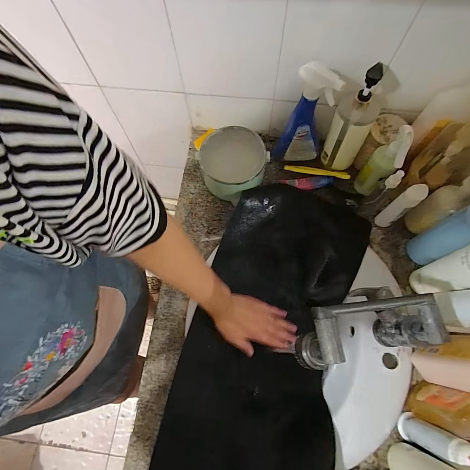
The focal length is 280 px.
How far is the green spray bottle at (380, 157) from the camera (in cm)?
57.0
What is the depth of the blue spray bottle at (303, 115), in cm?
56.1
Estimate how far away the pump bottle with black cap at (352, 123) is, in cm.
57.4
